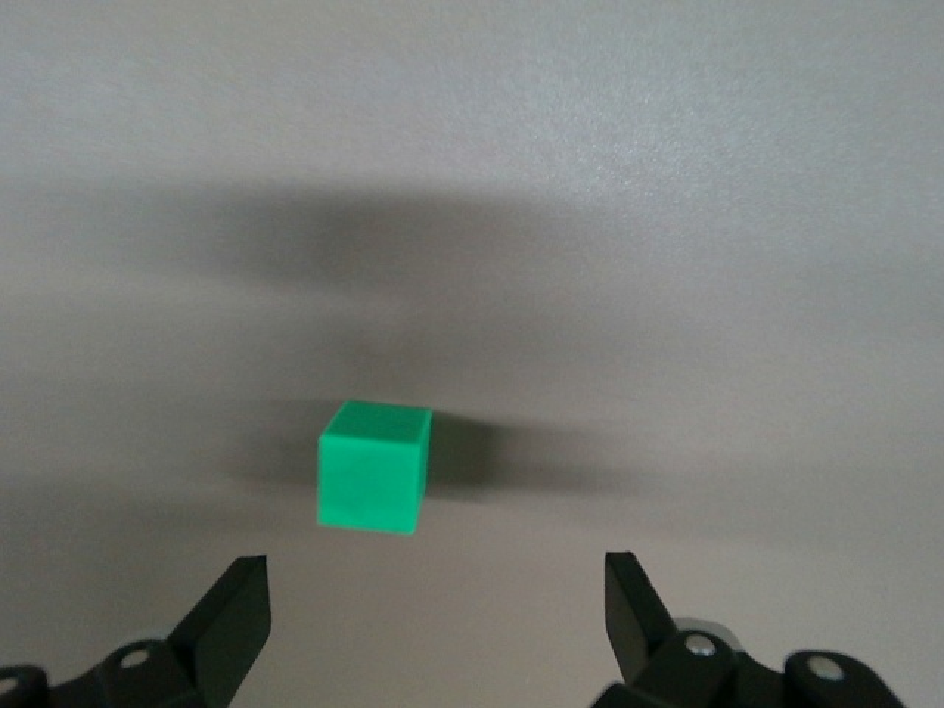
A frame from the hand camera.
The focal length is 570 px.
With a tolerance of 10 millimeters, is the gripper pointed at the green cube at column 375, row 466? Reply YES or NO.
NO

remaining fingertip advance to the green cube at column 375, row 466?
34 millimeters

